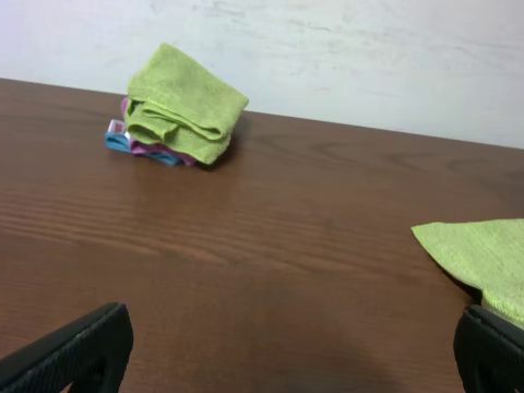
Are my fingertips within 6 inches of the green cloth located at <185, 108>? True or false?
false
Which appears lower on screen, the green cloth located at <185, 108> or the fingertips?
the fingertips
